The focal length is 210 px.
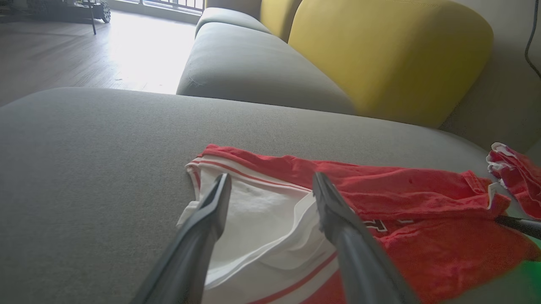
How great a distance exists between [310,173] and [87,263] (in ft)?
0.661

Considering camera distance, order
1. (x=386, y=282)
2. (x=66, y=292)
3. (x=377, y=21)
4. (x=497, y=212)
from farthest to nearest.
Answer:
(x=377, y=21) → (x=497, y=212) → (x=66, y=292) → (x=386, y=282)

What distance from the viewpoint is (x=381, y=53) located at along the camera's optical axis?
0.651 metres

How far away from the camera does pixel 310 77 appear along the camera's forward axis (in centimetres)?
73.8

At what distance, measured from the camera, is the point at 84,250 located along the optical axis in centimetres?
14.5

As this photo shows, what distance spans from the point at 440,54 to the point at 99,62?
1797 mm

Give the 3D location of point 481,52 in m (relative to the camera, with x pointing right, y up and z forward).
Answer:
(0.617, 0.319, 0.570)

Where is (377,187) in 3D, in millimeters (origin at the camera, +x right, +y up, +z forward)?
(123, -31, 238)

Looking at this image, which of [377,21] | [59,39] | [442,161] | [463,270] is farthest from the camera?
[59,39]

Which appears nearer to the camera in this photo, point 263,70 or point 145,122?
point 145,122

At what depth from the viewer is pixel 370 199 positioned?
0.220m

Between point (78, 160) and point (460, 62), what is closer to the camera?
point (78, 160)

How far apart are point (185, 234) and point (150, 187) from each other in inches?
6.01

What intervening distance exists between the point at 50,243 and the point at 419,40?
0.810m

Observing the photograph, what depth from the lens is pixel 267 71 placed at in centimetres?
64.5

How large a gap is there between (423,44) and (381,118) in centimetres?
22.9

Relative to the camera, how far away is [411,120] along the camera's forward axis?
68.5 cm

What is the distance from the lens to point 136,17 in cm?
260.7

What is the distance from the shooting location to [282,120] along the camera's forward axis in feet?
1.196

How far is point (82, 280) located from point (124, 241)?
34mm

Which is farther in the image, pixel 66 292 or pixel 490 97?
pixel 490 97

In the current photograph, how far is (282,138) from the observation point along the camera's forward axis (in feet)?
1.028

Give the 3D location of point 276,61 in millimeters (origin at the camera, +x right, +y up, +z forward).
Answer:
(22, 378, 778)
